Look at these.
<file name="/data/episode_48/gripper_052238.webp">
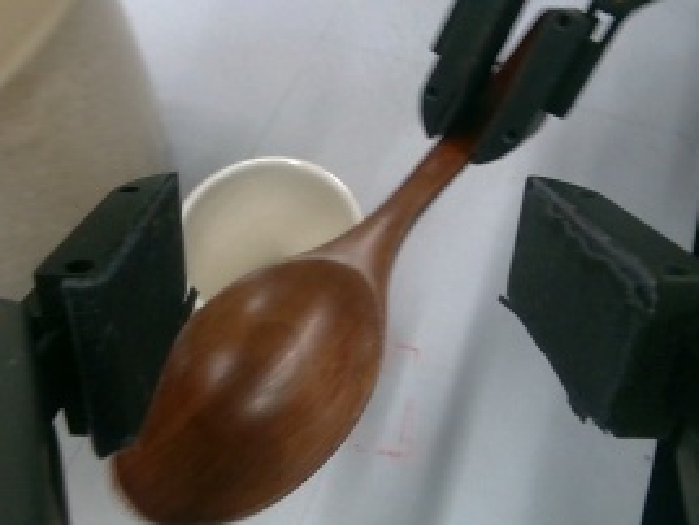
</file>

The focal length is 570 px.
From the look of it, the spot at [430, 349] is 23.1 cm from the camera.
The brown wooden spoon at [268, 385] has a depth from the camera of 10.0 cm.
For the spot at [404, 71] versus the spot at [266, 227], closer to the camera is the spot at [266, 227].
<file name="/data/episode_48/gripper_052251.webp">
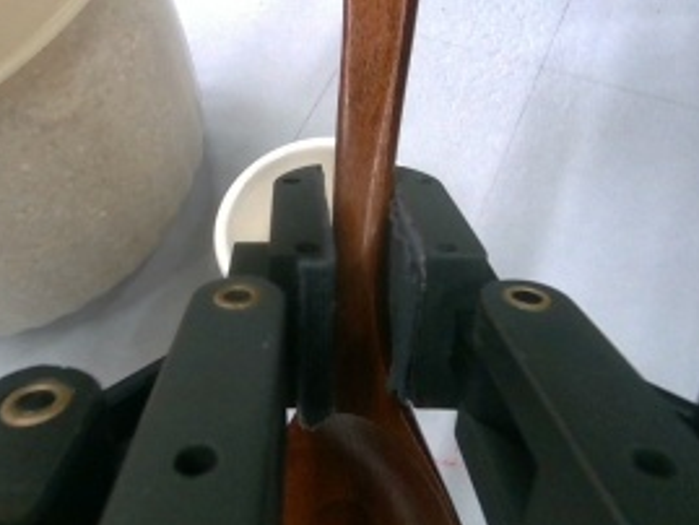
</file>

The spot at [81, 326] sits 22.8 cm from the camera.
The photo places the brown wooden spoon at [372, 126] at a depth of 9.1 cm.
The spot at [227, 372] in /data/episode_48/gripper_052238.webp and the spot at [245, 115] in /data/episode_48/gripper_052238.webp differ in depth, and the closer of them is the spot at [227, 372] in /data/episode_48/gripper_052238.webp.
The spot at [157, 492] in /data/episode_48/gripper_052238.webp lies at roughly 9.2 cm from the camera.
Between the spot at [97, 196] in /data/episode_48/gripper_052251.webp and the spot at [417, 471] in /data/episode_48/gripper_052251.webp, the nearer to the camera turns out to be the spot at [417, 471] in /data/episode_48/gripper_052251.webp.
